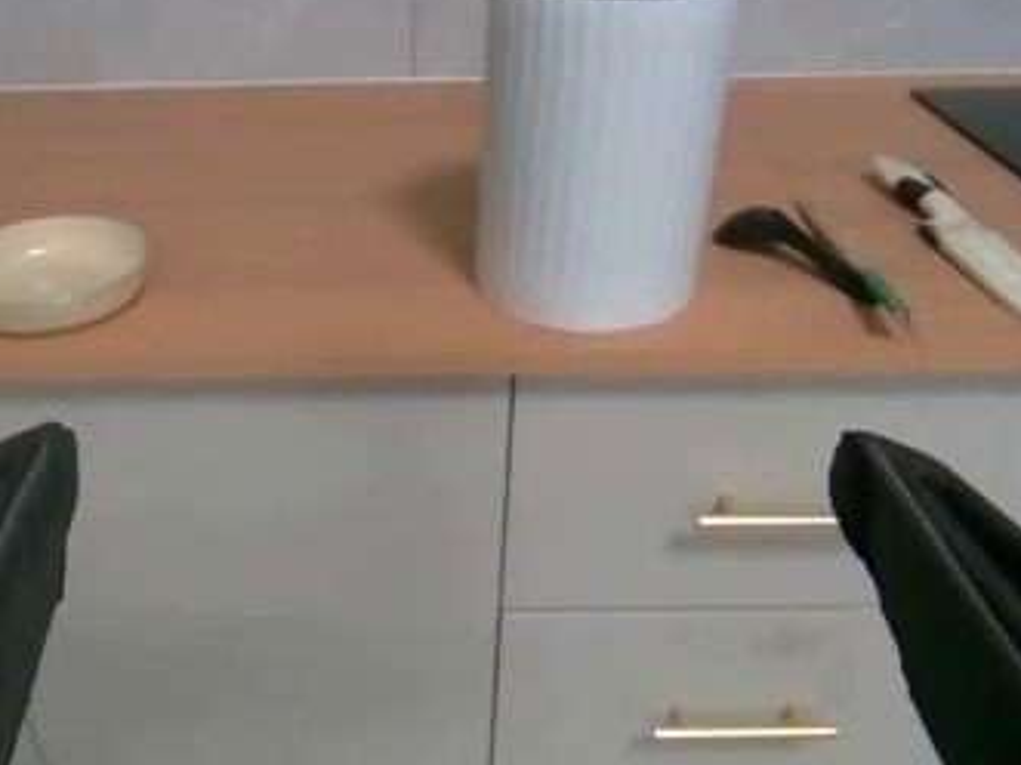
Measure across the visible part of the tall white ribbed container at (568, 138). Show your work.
Real size ≈ 12.5 cm
Edges: (485, 133), (715, 148)
Size in pixels = √((715 − 485)² + (148 − 133)²) = 230 px
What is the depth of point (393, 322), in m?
0.603
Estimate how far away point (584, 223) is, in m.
0.549
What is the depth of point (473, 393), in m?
0.605
